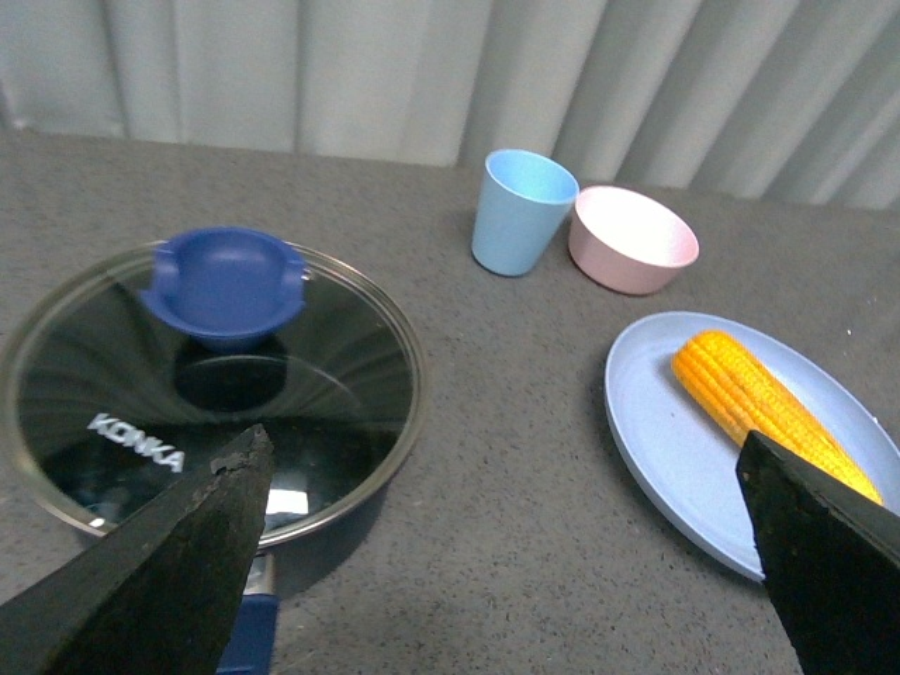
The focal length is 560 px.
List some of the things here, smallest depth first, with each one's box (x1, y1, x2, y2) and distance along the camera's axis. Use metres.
1. light blue plate: [605, 312, 900, 581]; 0.375 m
2. yellow corn cob: [671, 330, 883, 503]; 0.375 m
3. light blue cup: [472, 149, 579, 277]; 0.463 m
4. pink cup: [568, 186, 699, 295]; 0.555 m

